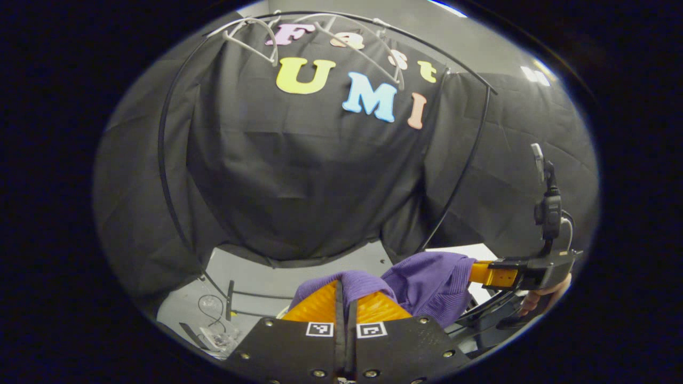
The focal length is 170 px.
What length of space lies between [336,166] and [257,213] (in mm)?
552

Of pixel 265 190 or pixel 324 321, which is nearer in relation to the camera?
pixel 324 321

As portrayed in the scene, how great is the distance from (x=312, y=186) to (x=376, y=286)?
0.851 meters

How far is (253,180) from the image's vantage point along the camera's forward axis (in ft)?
2.663

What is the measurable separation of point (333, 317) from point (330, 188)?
90.8 centimetres

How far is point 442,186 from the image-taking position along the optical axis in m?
1.085

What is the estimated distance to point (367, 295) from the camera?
102mm

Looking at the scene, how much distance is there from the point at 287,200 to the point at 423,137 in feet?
3.400

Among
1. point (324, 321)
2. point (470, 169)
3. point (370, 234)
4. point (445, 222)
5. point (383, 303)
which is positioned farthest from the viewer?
point (370, 234)

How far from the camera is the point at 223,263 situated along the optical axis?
2.707ft

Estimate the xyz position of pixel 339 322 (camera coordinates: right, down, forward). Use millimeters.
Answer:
(-1, 82, 71)

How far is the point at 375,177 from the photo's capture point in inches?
41.61

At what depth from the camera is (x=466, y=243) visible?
32.94 inches

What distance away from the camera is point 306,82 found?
73.3cm

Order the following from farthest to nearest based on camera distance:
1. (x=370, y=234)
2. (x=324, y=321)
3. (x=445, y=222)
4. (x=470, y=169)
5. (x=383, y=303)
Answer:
(x=370, y=234) → (x=445, y=222) → (x=470, y=169) → (x=383, y=303) → (x=324, y=321)

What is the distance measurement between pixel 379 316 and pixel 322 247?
3.745ft

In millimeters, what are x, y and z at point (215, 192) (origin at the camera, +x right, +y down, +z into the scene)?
(-731, -14, 786)

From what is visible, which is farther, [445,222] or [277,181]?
[445,222]

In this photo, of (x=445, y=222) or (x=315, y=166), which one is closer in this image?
(x=315, y=166)

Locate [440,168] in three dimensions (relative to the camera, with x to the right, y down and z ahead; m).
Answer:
(0.733, -0.226, 1.107)

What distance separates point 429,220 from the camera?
1201 millimetres

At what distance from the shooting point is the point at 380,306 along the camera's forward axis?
87 millimetres

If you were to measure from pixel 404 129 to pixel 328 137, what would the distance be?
0.523 m
